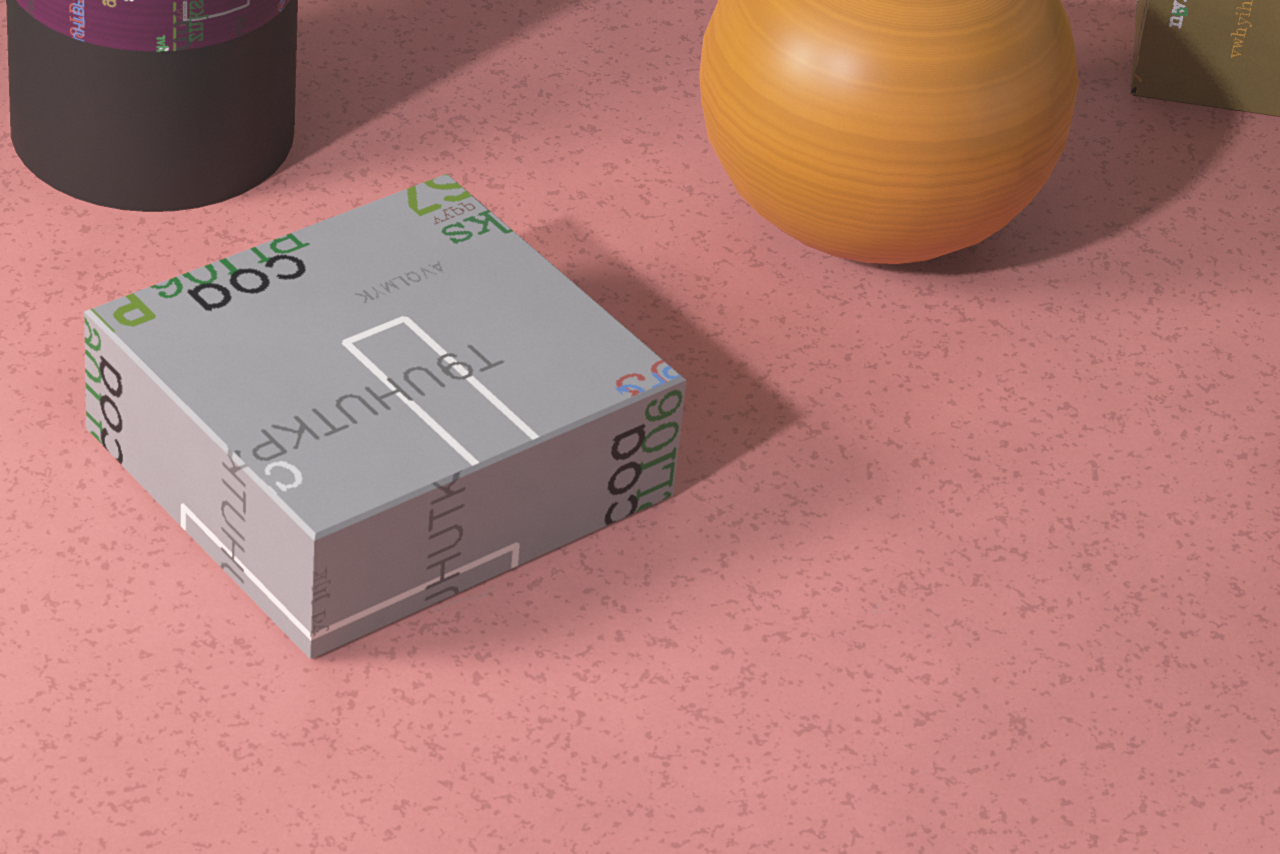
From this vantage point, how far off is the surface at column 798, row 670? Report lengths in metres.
0.683 m

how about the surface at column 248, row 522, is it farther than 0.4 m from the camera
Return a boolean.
true

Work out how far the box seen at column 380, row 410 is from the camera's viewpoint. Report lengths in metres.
0.683 m

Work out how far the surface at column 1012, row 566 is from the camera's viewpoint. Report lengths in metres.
0.710 m

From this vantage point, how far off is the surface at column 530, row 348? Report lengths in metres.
0.701 m

